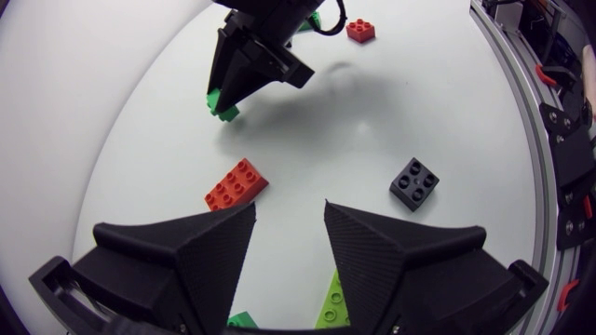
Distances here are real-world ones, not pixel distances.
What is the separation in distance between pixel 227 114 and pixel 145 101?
341 millimetres

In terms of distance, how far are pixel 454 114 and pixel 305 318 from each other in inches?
9.79

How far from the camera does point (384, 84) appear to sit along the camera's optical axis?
0.22 m

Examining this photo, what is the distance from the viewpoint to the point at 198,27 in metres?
0.54

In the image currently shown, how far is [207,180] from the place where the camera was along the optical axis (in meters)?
0.24

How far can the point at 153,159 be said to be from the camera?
304mm

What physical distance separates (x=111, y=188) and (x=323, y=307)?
0.45 meters

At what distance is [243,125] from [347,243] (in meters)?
0.21

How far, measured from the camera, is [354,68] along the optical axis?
248mm

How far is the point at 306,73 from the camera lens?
16.0 cm

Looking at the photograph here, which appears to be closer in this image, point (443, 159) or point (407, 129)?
point (443, 159)

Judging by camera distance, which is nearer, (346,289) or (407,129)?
(346,289)

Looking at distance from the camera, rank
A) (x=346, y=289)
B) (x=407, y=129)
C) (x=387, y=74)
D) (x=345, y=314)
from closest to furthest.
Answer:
1. (x=346, y=289)
2. (x=345, y=314)
3. (x=407, y=129)
4. (x=387, y=74)

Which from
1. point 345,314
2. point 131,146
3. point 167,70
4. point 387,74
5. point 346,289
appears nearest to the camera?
point 346,289

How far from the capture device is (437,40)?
226 millimetres

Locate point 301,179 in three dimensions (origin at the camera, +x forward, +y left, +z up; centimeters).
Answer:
(20.4, -1.3, -2.7)

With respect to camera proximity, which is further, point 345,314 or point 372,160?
point 372,160

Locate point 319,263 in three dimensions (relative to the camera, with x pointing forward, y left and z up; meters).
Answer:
(0.161, -0.027, -0.096)

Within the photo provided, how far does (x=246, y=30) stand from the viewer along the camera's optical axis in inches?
7.71

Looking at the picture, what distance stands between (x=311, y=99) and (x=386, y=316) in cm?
23.0

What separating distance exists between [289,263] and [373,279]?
0.13m

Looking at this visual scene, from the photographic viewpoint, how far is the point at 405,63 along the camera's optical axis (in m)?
0.23

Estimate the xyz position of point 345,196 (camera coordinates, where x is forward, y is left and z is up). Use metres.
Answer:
(0.182, -0.052, -0.041)
